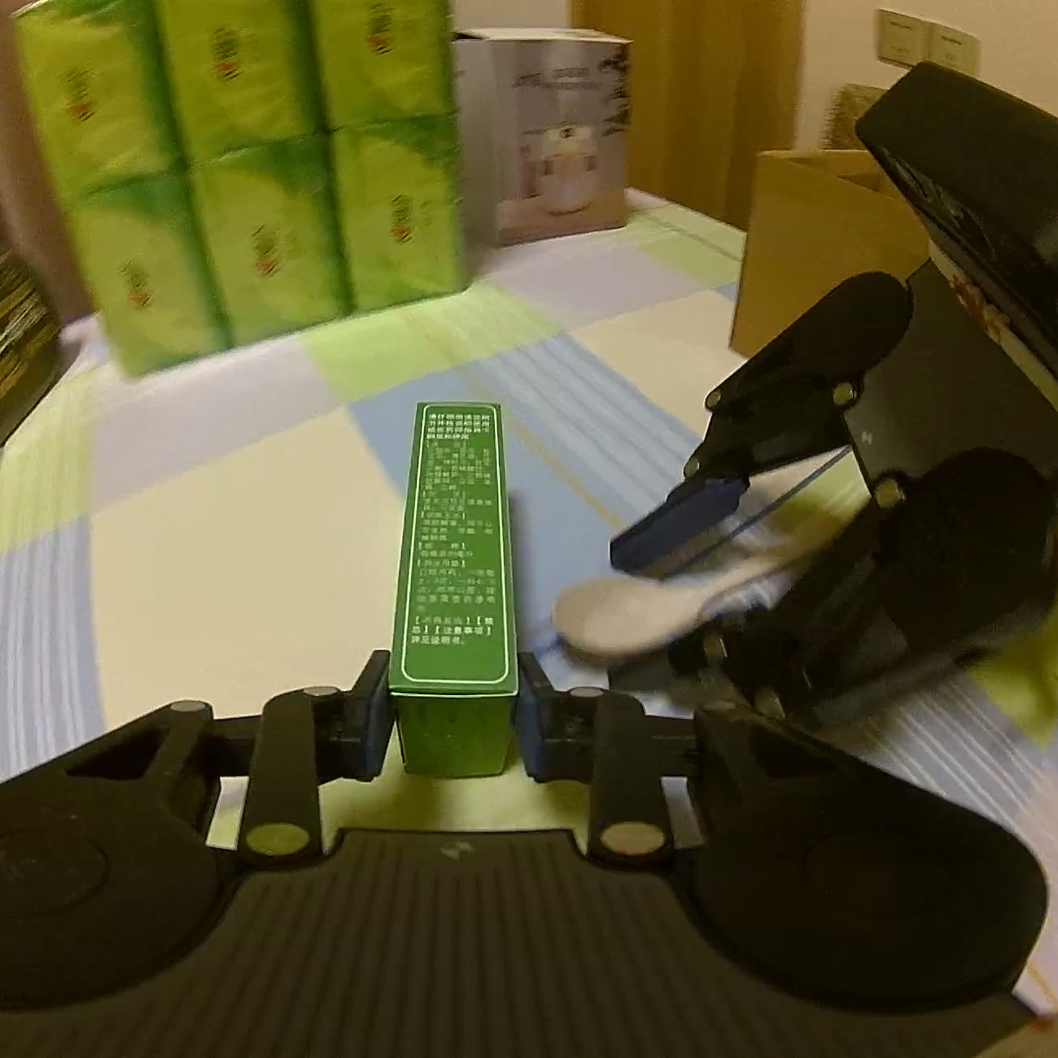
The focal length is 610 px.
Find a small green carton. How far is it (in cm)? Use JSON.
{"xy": [452, 677], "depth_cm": 13.3}
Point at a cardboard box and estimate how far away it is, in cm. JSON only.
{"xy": [542, 97], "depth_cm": 38.1}
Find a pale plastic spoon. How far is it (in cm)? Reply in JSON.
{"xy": [614, 615], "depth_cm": 20.0}
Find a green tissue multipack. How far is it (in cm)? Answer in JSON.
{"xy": [262, 200], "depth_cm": 30.9}
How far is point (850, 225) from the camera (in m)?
0.226
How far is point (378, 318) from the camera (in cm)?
38.0
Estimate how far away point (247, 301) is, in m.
0.349
